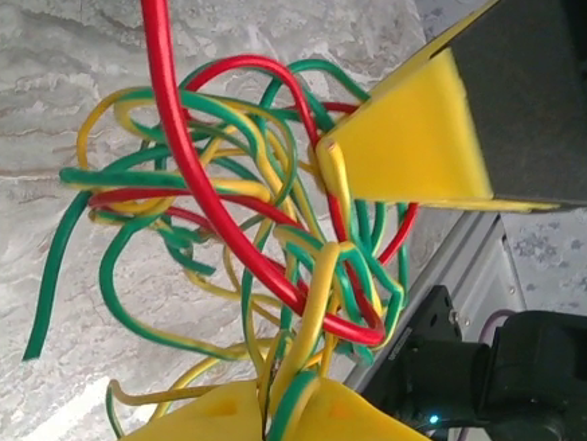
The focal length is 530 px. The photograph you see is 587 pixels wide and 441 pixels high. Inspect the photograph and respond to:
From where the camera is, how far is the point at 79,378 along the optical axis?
23.2 centimetres

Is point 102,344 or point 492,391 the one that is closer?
point 102,344

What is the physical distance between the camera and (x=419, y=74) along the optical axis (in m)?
0.12

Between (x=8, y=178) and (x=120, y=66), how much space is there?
0.279 ft

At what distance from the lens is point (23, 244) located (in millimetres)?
218

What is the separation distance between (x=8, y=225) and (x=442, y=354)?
1.107ft

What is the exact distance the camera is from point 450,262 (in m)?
0.56

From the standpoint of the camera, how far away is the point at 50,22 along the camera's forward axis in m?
0.24

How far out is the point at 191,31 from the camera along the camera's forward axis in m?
0.31

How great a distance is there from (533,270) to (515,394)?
380mm

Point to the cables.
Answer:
(245, 207)

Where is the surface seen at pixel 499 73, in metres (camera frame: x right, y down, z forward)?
(0.047, -0.034, 0.122)

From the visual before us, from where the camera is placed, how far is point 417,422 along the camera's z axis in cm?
43.3

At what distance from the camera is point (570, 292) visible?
68.7 cm

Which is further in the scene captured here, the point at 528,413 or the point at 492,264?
the point at 492,264

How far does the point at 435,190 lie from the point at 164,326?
188 millimetres

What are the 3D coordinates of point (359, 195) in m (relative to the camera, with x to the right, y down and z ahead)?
(0.016, -0.006, 0.132)

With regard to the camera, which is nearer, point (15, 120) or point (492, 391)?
point (15, 120)
